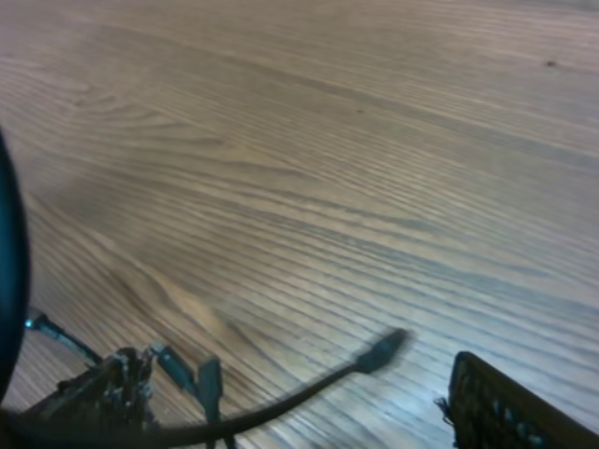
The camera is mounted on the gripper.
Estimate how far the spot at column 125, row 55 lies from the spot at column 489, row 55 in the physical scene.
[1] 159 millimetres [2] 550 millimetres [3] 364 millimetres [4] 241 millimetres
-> 3
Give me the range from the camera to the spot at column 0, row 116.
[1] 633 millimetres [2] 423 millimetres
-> 2
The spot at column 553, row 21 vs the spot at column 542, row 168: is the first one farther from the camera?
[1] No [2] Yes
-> 2
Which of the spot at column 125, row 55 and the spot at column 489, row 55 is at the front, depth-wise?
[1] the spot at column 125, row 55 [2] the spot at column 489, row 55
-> 2
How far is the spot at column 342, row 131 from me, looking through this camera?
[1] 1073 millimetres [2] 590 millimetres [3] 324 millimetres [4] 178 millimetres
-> 3
